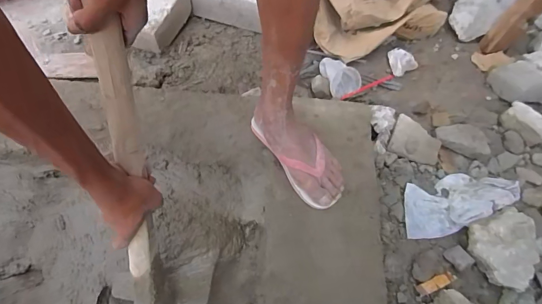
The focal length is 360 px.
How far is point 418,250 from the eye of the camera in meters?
0.686

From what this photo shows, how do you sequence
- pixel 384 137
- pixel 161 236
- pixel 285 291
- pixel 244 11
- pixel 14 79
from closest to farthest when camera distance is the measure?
pixel 14 79
pixel 285 291
pixel 161 236
pixel 384 137
pixel 244 11

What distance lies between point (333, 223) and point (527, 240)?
1.089 feet

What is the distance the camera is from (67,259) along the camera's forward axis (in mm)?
633

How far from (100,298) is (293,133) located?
0.462 metres

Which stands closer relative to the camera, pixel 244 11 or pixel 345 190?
pixel 345 190

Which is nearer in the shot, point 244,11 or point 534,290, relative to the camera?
point 534,290

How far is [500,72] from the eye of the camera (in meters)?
0.903

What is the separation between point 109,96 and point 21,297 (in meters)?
0.510

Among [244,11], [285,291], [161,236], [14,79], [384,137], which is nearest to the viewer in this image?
[14,79]

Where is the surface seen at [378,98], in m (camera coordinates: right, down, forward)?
(0.269, -0.134, 0.918)

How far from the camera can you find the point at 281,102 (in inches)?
24.72

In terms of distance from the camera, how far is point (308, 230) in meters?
0.634

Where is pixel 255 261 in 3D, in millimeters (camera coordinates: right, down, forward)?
(-31, 205, 670)

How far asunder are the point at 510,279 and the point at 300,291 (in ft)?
1.151

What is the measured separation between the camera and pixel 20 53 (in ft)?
0.914

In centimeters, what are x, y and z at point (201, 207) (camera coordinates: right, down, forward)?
(-13.2, 10.6, 66.6)

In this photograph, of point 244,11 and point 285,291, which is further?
point 244,11

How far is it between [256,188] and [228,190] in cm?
5.3

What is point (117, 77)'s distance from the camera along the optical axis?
37.5 centimetres

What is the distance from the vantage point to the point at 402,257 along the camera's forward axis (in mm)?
677

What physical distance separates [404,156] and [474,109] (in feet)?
0.780

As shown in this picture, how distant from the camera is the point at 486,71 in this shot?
93.2cm
